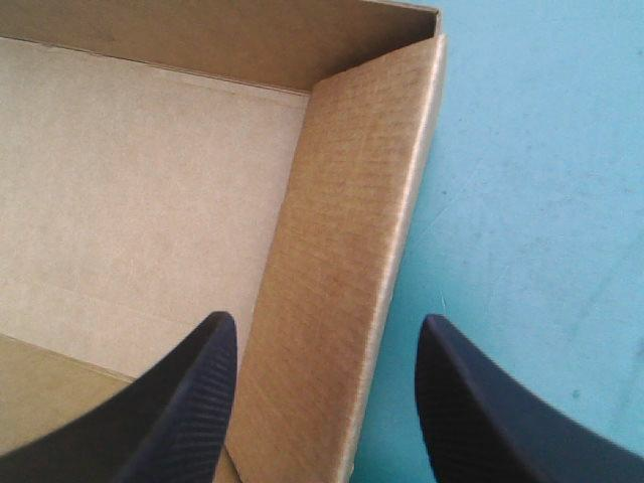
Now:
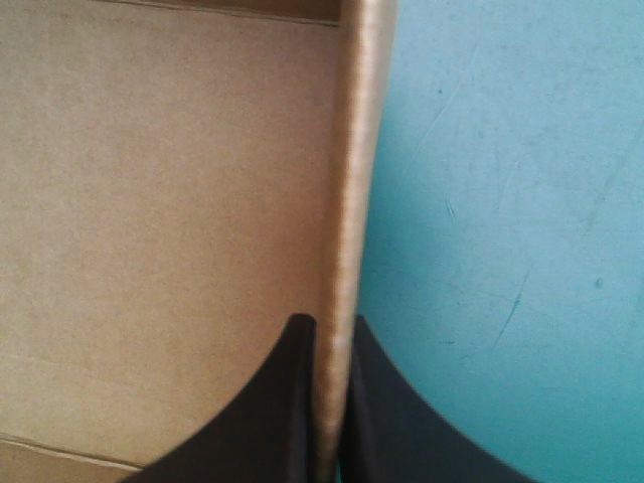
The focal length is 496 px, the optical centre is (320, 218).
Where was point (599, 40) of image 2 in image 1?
[591, 169]
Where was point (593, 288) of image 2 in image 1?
[570, 398]
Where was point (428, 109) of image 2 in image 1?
[432, 206]
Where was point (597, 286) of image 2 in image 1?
[573, 397]
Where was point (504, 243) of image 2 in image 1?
[489, 339]
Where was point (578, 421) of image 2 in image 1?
out of view
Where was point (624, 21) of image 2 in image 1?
[616, 156]
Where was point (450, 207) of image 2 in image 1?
[442, 298]
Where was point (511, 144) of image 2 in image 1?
[504, 248]
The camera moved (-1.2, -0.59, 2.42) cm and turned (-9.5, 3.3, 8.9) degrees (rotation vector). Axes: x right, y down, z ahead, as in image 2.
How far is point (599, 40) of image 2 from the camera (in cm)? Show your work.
Match in image 1: (591, 169)
Lens distortion: small
With the camera's turn undone = (591, 169) rotated by (9.5, -3.3, -8.9) degrees = (547, 47)
Shift in x = 547 − 599 = -52 px
Pixels from centre = 547 − 320 = 227 px
Depth = (focal length × move right − pixels from centre × move ahead) ÷ shift = (496 × (-1.2) − 227 × 2.42) ÷ (-52) = (-595.2 − 549.34) ÷ (-52) = -1144.54 ÷ (-52) = 22.0 cm
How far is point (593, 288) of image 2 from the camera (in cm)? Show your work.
Match in image 1: (570, 398)
Lens distortion: small
With the camera's turn undone = (570, 398) rotated by (9.5, -3.3, -8.9) degrees = (544, 271)
Shift in x = 544 − 593 = -49 px
Pixels from centre = 544 − 320 = 224 px
Depth = (focal length × move right − pixels from centre × move ahead) ÷ shift = (496 × (-1.2) − 224 × 2.42) ÷ (-49) = (-595.2 − 542.08) ÷ (-49) = -1137.28 ÷ (-49) = 23.2 cm
